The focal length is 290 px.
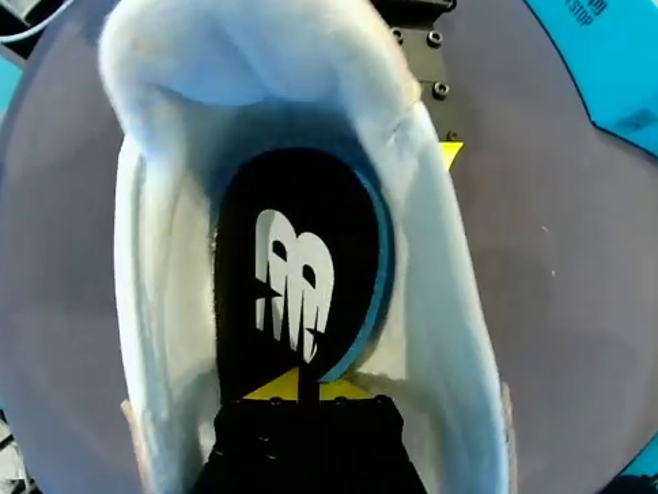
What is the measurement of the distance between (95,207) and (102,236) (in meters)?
0.022

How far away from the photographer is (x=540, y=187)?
0.142 metres

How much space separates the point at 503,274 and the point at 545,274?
0.117 feet

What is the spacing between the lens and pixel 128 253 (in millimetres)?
51

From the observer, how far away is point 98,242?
0.138 metres

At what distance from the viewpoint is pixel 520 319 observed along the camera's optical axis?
136mm

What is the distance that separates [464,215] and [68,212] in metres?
0.256

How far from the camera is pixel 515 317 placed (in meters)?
0.136

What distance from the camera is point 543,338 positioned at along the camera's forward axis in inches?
5.32

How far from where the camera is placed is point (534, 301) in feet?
0.449

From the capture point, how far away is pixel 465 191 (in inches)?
5.57

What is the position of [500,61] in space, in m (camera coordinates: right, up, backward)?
(0.129, 0.138, -0.150)

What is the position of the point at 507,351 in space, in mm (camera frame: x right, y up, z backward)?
(105, -58, -135)

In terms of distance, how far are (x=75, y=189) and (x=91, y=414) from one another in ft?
0.546

